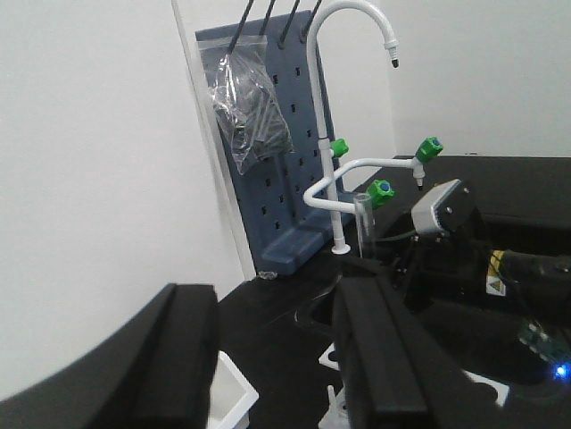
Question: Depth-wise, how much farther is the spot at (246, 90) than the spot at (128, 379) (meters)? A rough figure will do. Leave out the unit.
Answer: 0.82

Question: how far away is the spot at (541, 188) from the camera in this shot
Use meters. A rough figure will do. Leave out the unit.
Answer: 1.17

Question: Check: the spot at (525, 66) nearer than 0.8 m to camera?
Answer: Nope

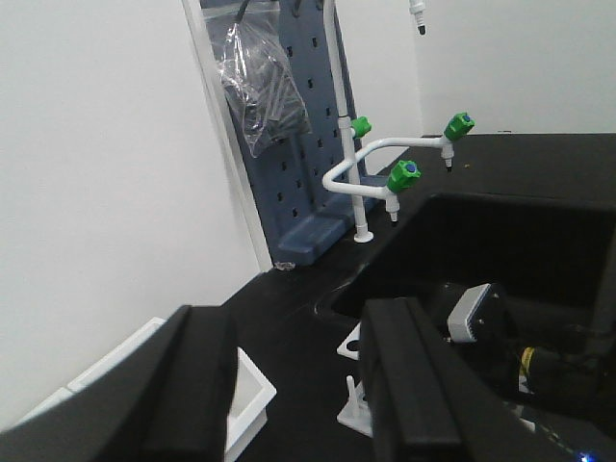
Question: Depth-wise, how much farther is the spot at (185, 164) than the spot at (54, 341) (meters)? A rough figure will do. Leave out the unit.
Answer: 0.16

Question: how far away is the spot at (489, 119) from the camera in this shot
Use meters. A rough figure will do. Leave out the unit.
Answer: 1.47

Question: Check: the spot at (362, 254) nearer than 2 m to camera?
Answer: Yep

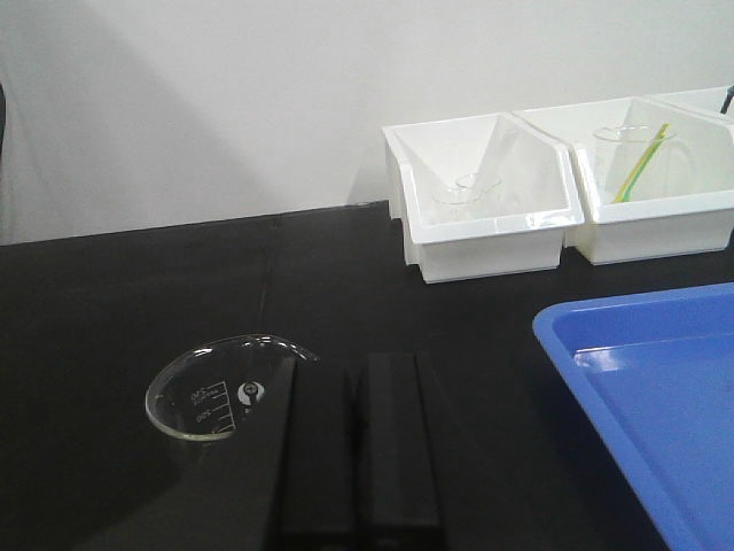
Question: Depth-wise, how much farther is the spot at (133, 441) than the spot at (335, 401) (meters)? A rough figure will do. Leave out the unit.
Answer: 0.28

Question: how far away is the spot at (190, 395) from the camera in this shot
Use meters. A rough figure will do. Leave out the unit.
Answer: 0.28

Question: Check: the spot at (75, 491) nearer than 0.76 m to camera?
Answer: Yep

